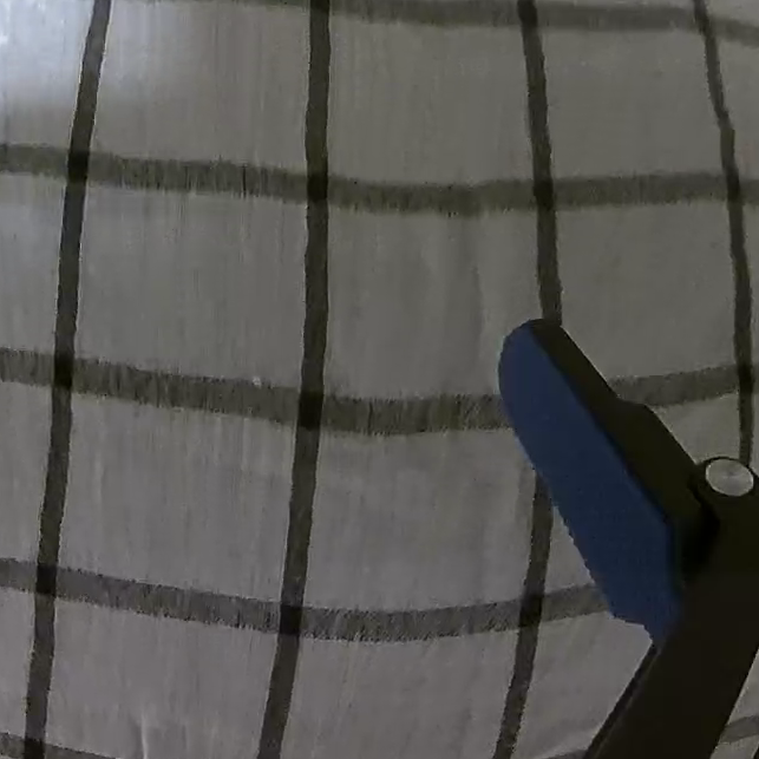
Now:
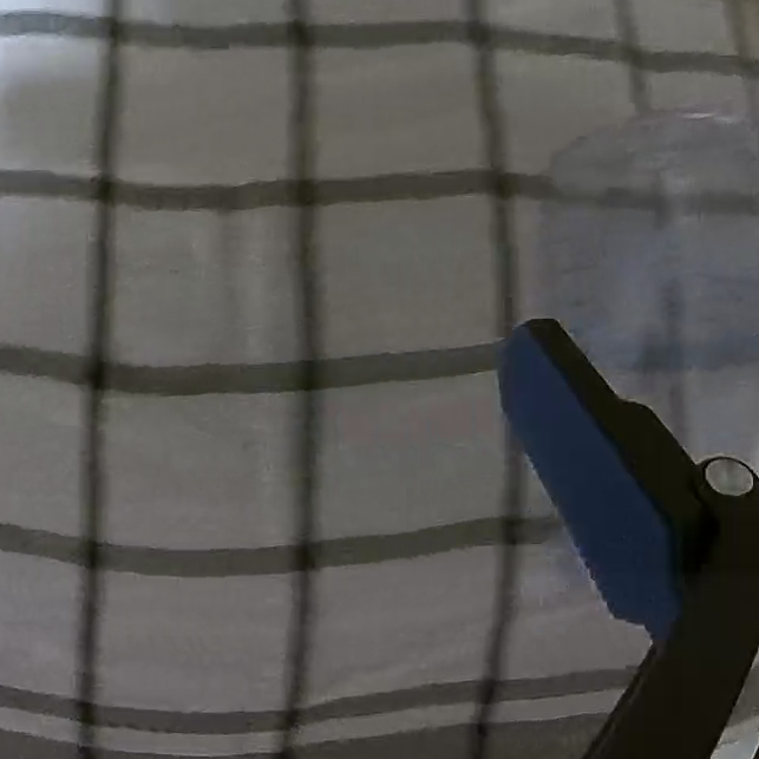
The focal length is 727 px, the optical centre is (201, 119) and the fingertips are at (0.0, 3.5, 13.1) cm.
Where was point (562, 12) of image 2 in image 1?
out of view
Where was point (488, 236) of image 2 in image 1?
[726, 248]
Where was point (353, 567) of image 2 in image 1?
[576, 619]
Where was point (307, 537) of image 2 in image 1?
[538, 590]
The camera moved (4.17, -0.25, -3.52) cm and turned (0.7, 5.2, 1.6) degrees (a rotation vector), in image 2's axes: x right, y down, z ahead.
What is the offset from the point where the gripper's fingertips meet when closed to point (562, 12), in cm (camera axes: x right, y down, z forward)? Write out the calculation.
Same point in image 1: out of view, so can't triangulate
Depth ≈ 23.0 cm
Right of the camera ≈ 12.6 cm
Down from the camera ≈ -3.7 cm
From the fingertips = (right, down, depth) − fingertips = (12.6, -3.7, 23.0) − (0.0, 3.5, 13.1) = (12.6, -7.2, 9.9) cm
Would the fingertips close on that exact spot? no
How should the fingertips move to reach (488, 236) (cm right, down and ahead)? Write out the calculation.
Same point in image 1: (726, 248)
Lens distortion: too large to triangulate
Depth ≈ 20.4 cm
Right of the camera ≈ 8.6 cm
Down from the camera ≈ 3.5 cm
From the fingertips = (right, down, depth) − fingertips = (8.6, 3.5, 20.4) − (0.0, 3.5, 13.1) = (8.6, 0.0, 7.3) cm
Would the fingertips close on that exact spot? no
